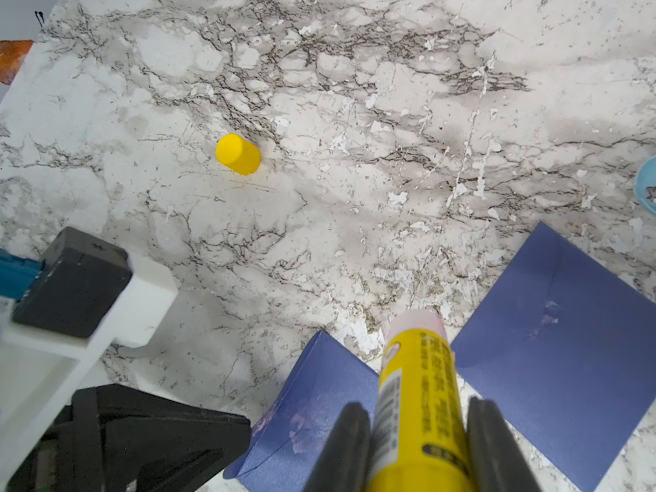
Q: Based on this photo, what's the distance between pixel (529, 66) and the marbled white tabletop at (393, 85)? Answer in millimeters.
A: 110mm.
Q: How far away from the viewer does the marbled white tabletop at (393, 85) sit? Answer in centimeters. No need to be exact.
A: 30cm.
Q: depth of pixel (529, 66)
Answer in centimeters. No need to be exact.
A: 25cm.
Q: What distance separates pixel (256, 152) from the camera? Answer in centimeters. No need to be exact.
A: 33cm.
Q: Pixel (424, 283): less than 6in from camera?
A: No.
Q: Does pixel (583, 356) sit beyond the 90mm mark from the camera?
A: Yes.
